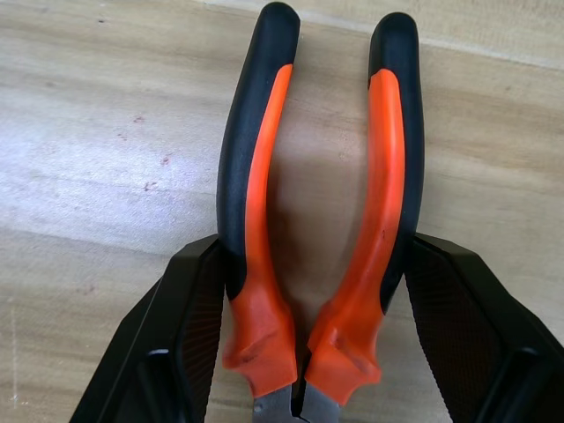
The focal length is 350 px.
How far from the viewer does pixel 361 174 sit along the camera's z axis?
108 mm

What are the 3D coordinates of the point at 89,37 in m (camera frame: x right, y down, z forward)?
(-0.058, -0.053, 0.105)

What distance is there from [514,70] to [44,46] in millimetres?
151

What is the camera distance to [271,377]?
0.293 ft

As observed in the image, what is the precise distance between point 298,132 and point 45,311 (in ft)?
0.310

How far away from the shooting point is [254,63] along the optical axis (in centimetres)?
8.5

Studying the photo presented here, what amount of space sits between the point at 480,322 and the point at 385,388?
57mm

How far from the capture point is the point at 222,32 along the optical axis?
0.353ft

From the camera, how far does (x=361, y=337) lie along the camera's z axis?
0.091 metres

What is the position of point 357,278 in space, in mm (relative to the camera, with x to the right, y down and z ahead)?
(21, 17, 89)

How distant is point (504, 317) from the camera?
0.062 m

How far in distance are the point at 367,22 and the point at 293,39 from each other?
0.038 m

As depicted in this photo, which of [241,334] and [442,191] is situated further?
[442,191]

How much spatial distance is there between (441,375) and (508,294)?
0.078 ft

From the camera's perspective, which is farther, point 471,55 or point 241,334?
point 471,55

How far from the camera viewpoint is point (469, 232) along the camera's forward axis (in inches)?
4.42

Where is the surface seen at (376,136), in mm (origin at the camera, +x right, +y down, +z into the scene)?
(27, -20, 93)

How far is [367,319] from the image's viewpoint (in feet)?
0.296

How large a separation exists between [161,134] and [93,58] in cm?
3.1

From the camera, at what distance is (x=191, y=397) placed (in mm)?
64
